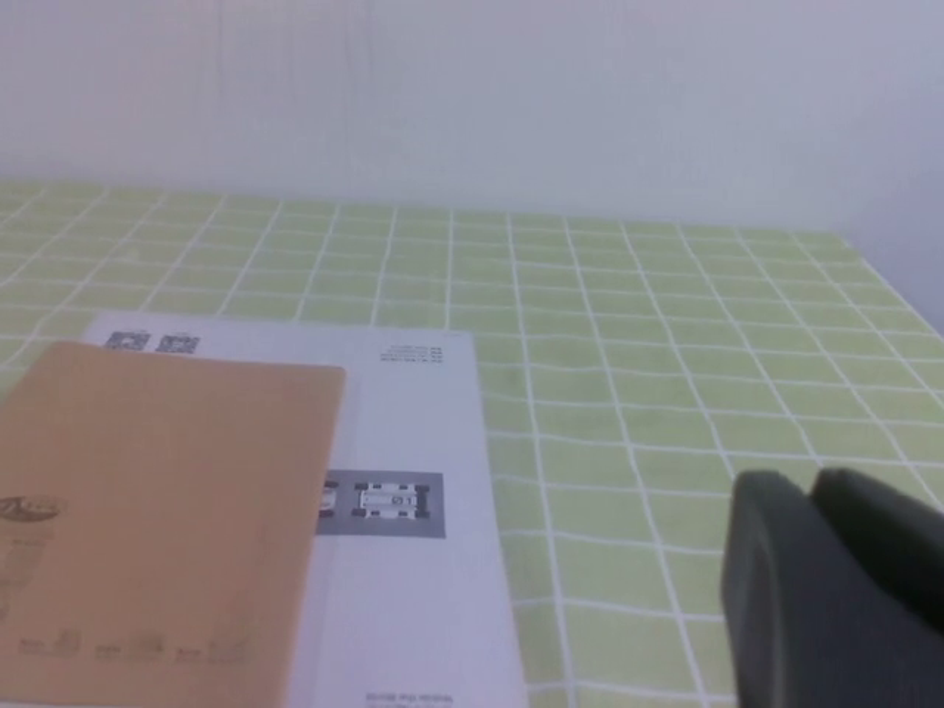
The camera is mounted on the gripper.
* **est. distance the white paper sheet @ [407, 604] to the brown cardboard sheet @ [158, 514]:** 0.102 m
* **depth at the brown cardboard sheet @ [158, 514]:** 0.340 m
